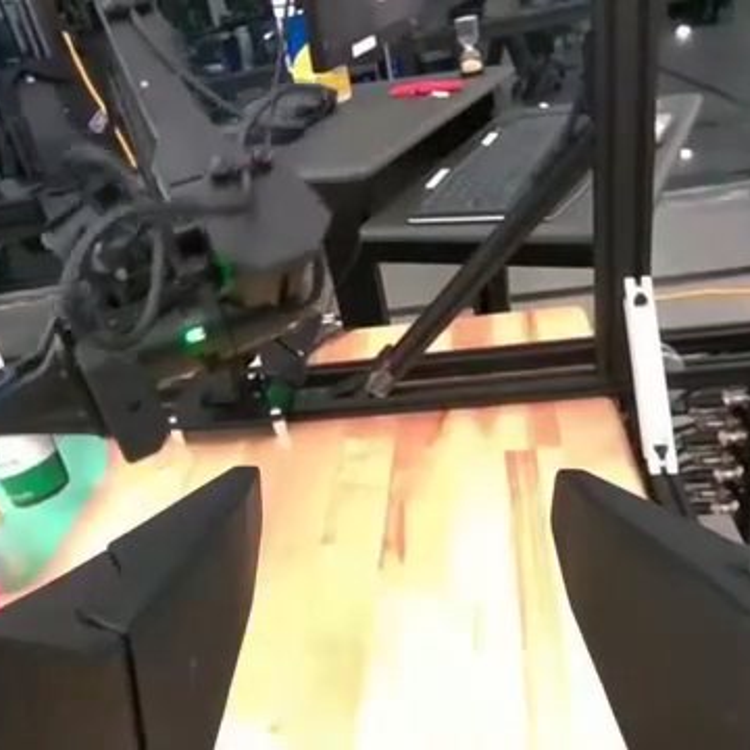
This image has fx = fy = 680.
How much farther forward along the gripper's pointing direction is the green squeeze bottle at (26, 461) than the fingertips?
313 millimeters along the approach axis.
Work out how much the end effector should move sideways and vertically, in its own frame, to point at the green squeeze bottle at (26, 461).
It's 227 millimeters to the left and 151 millimeters down in the gripper's frame.
